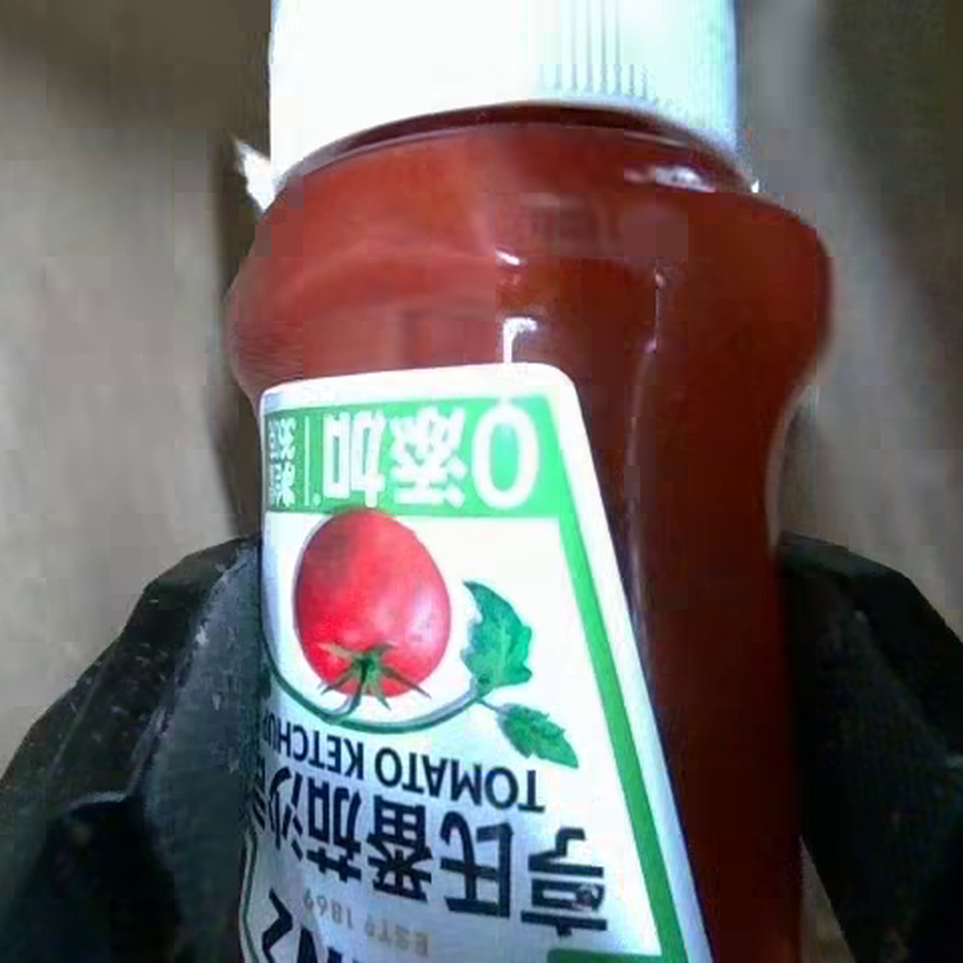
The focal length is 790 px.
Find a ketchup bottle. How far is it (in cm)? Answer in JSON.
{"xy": [526, 319], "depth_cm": 6.6}
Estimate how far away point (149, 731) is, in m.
0.06
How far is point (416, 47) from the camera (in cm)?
7.3
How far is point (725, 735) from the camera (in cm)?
6.9
